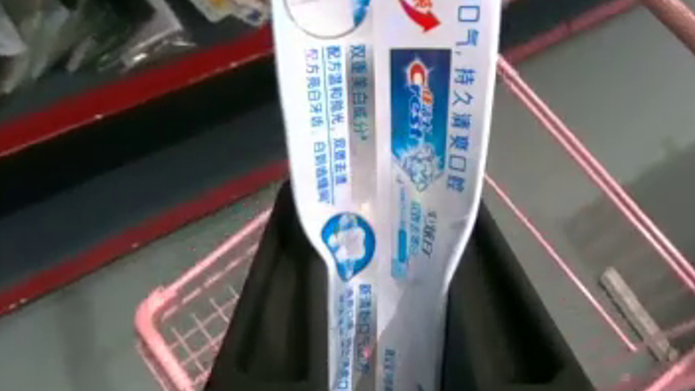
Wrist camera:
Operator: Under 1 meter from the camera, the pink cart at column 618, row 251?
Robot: No.
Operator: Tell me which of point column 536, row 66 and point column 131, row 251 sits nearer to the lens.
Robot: Should be point column 131, row 251.
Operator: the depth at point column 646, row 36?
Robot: It's about 1.95 meters away.
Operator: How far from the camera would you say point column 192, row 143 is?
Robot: That's 1.27 meters.
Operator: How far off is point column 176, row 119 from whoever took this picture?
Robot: The camera is 1.28 meters from point column 176, row 119.
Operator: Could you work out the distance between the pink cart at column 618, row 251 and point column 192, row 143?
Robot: Around 1.06 meters.
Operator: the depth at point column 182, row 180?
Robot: About 1.24 meters.
